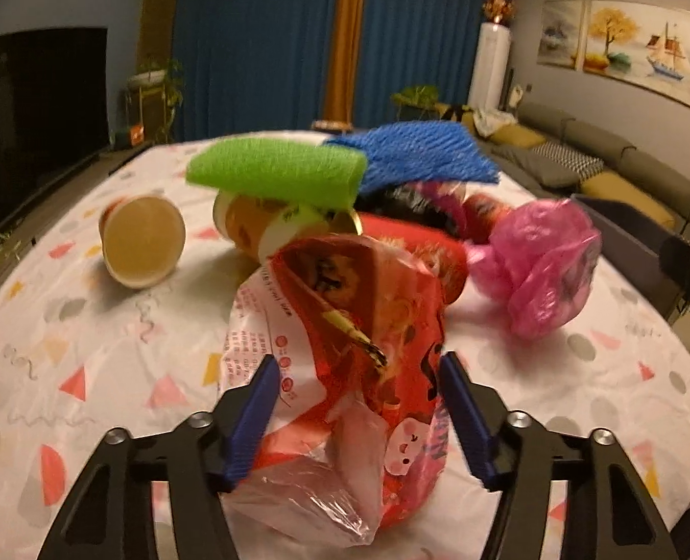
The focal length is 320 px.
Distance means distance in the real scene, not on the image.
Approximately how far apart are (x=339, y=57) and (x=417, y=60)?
32.64 inches

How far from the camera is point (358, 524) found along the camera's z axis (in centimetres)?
7.7

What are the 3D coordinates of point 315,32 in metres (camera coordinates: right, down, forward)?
(-0.327, -2.449, 2.357)

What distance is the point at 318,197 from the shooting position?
199mm

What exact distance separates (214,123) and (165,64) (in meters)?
1.187

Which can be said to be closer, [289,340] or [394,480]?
[394,480]

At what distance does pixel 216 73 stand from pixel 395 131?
3243 mm

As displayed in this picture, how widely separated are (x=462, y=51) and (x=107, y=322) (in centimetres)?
378.5

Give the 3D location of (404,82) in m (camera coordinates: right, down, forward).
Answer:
(0.610, -2.100, 2.786)

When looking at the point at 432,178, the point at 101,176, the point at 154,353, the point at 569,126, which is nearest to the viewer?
the point at 154,353

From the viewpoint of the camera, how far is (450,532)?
0.099 metres

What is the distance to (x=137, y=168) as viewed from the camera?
45.4cm

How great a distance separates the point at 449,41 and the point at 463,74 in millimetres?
429

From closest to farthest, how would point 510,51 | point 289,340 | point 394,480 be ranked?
1. point 394,480
2. point 289,340
3. point 510,51

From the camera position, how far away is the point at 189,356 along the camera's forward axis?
168 millimetres

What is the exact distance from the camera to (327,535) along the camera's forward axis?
0.259 feet

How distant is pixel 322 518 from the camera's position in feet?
0.258

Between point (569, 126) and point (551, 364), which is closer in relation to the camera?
point (551, 364)

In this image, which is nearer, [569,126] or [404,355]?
[404,355]

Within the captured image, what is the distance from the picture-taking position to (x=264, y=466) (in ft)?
0.293

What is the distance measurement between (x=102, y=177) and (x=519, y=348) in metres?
1.771

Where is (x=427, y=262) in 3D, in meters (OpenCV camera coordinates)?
(0.049, -0.010, 0.180)

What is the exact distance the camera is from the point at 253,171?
0.197 m
